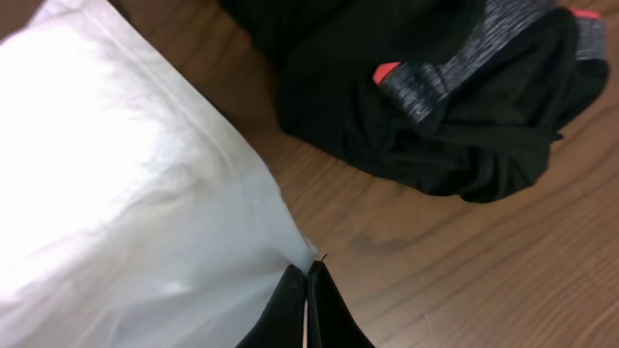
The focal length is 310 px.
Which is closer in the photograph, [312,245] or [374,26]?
[374,26]

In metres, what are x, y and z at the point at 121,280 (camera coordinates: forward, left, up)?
(0.238, 0.142, -0.083)

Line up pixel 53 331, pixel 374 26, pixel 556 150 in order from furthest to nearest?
pixel 556 150 → pixel 53 331 → pixel 374 26

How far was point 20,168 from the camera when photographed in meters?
0.242

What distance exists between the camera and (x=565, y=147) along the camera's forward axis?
0.852ft

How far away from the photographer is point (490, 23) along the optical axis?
0.191m

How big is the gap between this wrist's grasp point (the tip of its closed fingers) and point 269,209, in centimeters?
16.0

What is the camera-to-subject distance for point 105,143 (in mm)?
248

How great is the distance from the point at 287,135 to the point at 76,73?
17.9 cm

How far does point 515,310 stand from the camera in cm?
24.5

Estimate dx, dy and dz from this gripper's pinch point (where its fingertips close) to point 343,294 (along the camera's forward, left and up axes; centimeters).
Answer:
(15.3, -3.0, -6.2)

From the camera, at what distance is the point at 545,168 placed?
0.205m

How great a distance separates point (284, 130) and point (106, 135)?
0.142m

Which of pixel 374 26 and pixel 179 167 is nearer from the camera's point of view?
pixel 374 26

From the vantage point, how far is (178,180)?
248 mm

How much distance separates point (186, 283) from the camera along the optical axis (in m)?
0.240

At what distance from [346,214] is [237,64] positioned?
0.157 meters

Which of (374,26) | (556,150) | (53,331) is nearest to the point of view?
(374,26)

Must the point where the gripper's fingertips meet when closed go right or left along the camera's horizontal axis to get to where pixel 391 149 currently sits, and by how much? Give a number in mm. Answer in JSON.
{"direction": "right", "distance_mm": 62}

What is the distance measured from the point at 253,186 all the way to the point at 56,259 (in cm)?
15.9

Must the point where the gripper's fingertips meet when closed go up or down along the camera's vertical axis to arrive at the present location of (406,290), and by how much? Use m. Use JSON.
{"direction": "down", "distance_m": 0.059}

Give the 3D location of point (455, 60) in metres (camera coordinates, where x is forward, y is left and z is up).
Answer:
(0.205, -0.098, 0.074)

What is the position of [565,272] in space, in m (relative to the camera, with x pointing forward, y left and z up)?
(0.249, -0.207, -0.080)

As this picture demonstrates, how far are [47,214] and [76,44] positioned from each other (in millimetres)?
139

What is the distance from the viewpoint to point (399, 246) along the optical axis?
251 millimetres

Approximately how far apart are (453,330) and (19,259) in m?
0.337
